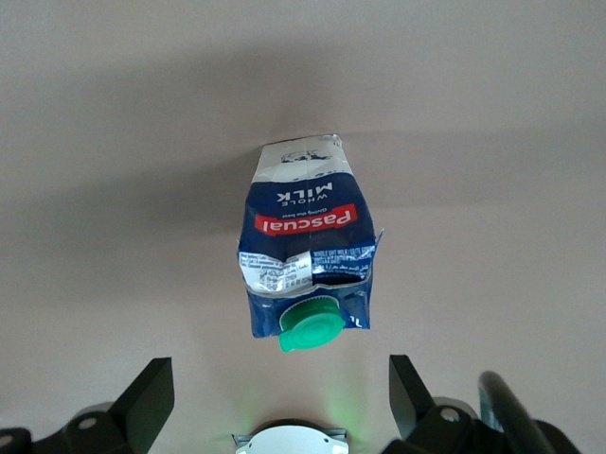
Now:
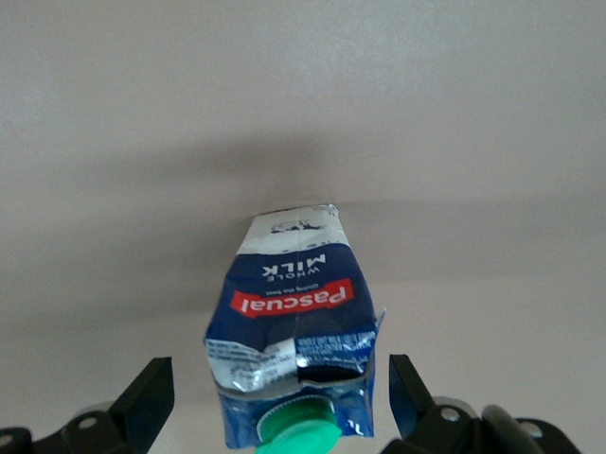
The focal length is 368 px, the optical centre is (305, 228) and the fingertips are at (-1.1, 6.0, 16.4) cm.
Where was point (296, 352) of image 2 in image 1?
[312, 262]
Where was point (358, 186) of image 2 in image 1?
[361, 117]
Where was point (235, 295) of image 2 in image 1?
[256, 217]
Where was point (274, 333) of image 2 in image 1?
[292, 247]
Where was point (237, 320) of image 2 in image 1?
[261, 237]
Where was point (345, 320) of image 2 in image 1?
[350, 237]
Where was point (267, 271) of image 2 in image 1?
[281, 198]
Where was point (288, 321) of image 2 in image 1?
[303, 238]
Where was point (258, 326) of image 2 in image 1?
[279, 242]
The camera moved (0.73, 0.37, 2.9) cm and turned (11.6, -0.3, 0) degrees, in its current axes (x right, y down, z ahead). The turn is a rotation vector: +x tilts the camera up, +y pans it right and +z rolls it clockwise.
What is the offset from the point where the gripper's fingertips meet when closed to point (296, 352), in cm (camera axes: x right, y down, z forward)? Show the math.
In image 1: (312, 262)
Lens distortion: small
Corrected for the turn = (312, 262) rotated by (-11.6, 0.3, 0) degrees = (314, 340)
Shift in x = 314 - 296 = 18 px
Pixels from centre = 314 - 305 = 9 px
Depth = (focal length · move right - pixels from centre · move ahead) / shift = (368 · 0.73 - 9 · 2.9) / 18 = (268.64 - 26.1) / 18 = 242.54 / 18 = 13.5 cm
Right of the camera = (x - centre x) · depth / focal length = (296 - 305) · 13.5 / 368 = -0.3 cm
Down from the camera = (y - centre y) · depth / focal length = (352 - 228) · 13.5 / 368 = 4.5 cm
Offset = (right, down, depth) - fingertips = (-0.3, 4.5, 13.5) - (-1.1, 6.0, 16.4) = (0.8, -1.5, -2.9) cm
Between the fingers? maybe
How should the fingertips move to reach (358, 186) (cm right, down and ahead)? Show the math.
In image 1: (361, 117)
Lens distortion: small
Corrected for the turn = (361, 117) rotated by (-11.6, 0.3, 0) degrees = (361, 195)
Shift in y = 195 - 186 = 9 px, too small to triangulate
Depth by eye ≈ 32.0 cm
Right of the camera = (x - centre x) · depth / focal length = (358 - 305) · 32.0 / 368 = 4.6 cm
Down from the camera = (y - centre y) · depth / focal length = (186 - 228) · 32.0 / 368 = -3.7 cm
Offset = (right, down, depth) - fingertips = (4.6, -3.7, 32.0) - (-1.1, 6.0, 16.4) = (5.7, -9.7, 15.6) cm
Between the fingers? no
